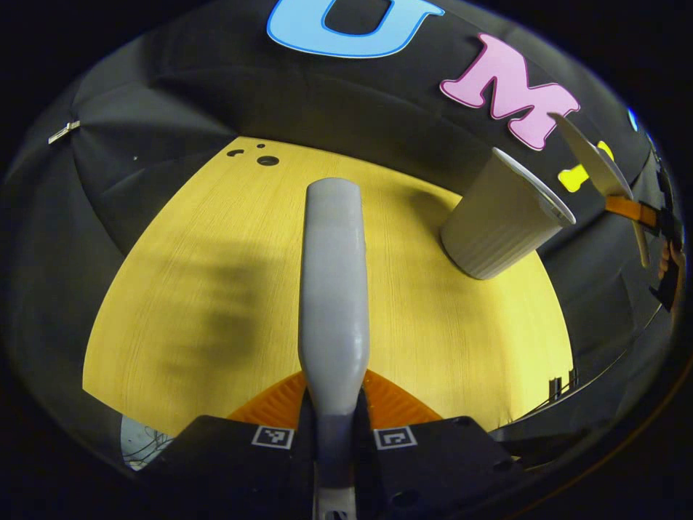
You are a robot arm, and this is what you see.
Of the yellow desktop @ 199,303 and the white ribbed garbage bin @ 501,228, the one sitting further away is the white ribbed garbage bin.
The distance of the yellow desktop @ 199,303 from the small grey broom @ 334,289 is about 24.9 centimetres.
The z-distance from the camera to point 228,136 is 55.0 centimetres.
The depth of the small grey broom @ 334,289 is 11.0 centimetres.
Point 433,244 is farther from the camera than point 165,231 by 16.6 centimetres.
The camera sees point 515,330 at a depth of 39.2 centimetres.
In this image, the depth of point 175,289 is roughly 26.1 centimetres.
